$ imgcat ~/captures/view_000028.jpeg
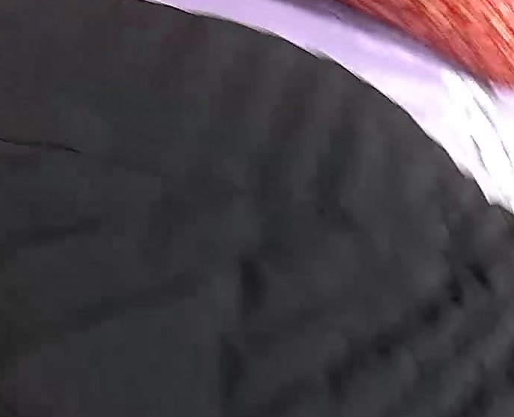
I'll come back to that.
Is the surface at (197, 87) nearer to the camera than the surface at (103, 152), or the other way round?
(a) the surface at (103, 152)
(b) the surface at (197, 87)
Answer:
a
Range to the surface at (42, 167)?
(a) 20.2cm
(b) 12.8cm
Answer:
b
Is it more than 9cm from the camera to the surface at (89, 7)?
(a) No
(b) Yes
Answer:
b
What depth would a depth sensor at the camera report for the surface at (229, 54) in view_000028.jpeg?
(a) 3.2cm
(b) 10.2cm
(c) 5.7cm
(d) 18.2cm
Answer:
d
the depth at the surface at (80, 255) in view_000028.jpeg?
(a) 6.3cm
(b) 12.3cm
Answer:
b
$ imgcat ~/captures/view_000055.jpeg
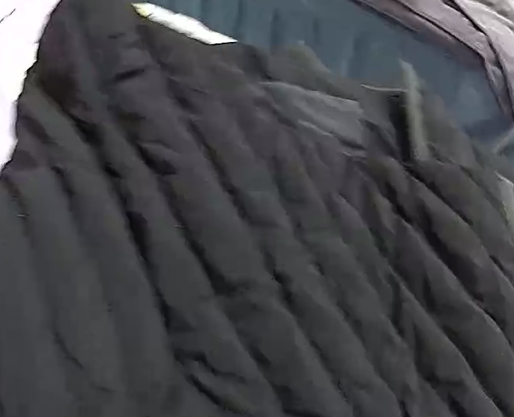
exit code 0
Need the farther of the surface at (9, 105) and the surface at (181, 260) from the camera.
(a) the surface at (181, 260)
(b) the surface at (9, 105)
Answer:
b
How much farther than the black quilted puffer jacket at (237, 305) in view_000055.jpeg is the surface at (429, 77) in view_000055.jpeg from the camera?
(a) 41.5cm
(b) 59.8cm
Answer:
b
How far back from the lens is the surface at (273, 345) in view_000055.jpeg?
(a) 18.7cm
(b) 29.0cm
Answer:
a
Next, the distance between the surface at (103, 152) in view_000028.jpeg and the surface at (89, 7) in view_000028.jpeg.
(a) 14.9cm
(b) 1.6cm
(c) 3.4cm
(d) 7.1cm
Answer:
d
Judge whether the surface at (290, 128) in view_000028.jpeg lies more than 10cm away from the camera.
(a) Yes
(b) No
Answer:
a
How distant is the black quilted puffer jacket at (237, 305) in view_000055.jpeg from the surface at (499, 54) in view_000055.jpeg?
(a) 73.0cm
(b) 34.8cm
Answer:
a
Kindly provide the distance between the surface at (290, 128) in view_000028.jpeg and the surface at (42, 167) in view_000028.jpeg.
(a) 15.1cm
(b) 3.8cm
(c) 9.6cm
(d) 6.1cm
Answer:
c
